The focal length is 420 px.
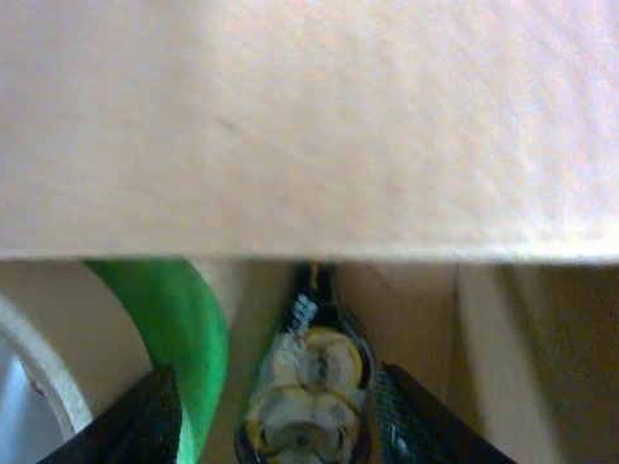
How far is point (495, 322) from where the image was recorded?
147 millimetres

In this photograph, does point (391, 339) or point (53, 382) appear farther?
point (391, 339)

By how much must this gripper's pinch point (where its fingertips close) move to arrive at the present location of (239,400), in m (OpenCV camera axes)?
(-0.019, 0.028, 0.059)

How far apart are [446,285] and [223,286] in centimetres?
7.7

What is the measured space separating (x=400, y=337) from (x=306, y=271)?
0.134 feet

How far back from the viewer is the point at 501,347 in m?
0.149

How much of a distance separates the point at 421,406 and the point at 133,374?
0.058 m

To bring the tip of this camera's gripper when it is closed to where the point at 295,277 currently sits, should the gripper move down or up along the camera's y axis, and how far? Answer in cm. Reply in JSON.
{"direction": "up", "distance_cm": 1.9}

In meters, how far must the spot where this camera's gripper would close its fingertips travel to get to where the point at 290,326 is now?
0.045

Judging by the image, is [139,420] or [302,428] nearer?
[139,420]

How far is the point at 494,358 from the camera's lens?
15.0 cm

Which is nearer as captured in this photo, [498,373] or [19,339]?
[19,339]

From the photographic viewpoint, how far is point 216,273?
14.5 centimetres

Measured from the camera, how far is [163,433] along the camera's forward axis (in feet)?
0.264

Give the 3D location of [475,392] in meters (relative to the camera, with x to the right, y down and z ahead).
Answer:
(0.058, 0.057, 0.152)

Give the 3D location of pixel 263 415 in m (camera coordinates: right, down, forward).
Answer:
(-0.016, 0.063, 0.143)

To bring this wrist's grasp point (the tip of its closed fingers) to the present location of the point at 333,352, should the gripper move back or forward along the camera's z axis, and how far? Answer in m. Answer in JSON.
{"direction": "forward", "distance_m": 0.046}

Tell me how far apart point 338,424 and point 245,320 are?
4.7 centimetres

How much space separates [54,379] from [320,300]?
0.085m

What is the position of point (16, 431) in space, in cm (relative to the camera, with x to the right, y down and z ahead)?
(-10.2, 7.0, 13.8)

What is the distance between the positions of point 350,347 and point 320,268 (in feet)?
0.091

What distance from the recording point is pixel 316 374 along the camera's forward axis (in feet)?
0.463

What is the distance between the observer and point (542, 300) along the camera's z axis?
0.145 meters

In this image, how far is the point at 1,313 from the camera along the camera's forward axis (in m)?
0.069

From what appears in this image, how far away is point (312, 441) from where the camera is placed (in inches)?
5.65
